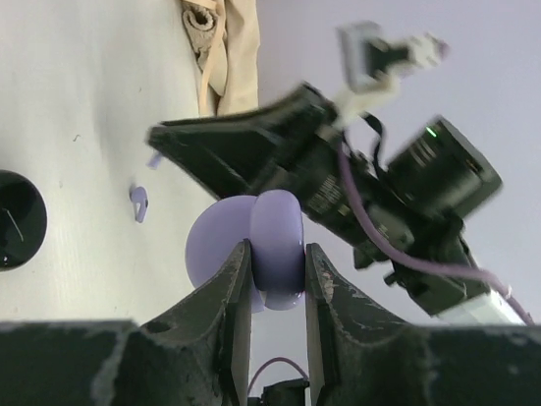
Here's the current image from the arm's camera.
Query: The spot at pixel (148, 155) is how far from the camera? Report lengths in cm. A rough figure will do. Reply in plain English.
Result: In this image, the depth of the spot at pixel (148, 155) is roughly 39 cm.
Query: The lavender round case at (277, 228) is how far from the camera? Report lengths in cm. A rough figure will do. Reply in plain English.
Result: In this image, the depth of the lavender round case at (277, 228) is roughly 14 cm.
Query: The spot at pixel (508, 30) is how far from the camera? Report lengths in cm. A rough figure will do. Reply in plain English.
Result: In this image, the depth of the spot at pixel (508, 30) is roughly 74 cm.
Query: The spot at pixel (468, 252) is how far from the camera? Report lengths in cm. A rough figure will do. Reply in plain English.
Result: In this image, the depth of the spot at pixel (468, 252) is roughly 32 cm.
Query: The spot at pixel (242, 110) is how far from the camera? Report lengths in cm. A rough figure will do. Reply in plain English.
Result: In this image, the depth of the spot at pixel (242, 110) is roughly 66 cm.
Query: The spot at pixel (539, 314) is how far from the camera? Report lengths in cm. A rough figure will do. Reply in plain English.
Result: In this image, the depth of the spot at pixel (539, 314) is roughly 78 cm.
